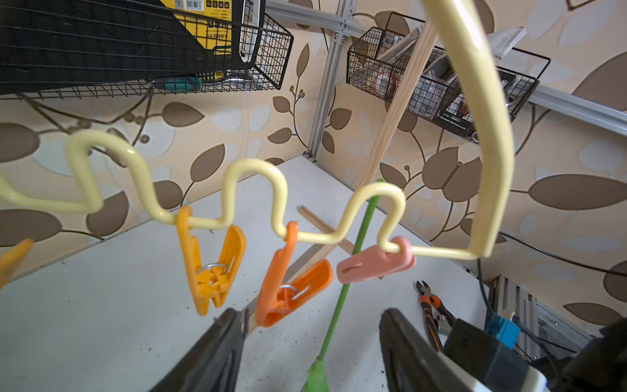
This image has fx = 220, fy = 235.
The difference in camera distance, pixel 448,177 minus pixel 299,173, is -4.9 in.
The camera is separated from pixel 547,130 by 18.8 in.
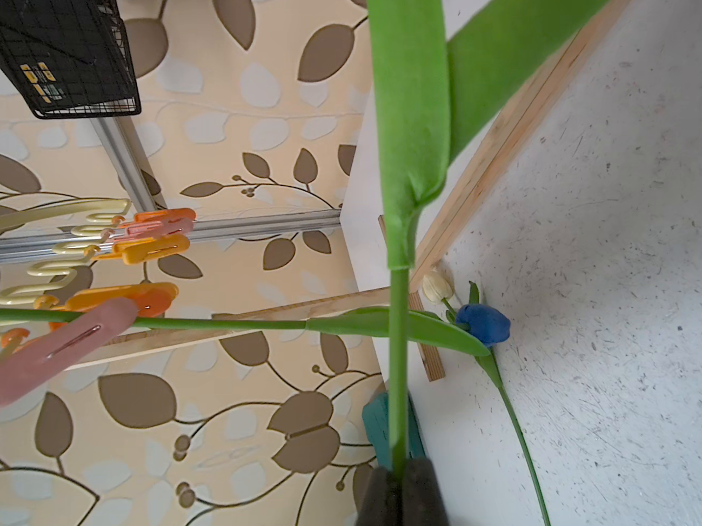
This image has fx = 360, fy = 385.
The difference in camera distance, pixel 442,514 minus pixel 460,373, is -15.6 in.
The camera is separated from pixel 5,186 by 28.1 in.
